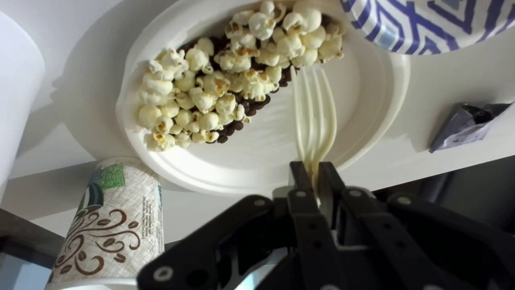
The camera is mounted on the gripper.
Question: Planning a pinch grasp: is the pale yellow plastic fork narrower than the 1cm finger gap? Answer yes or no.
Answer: no

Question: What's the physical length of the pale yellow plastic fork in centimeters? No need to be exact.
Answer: 6

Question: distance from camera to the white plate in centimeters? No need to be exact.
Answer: 30

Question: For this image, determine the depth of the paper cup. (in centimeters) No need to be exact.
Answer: 22

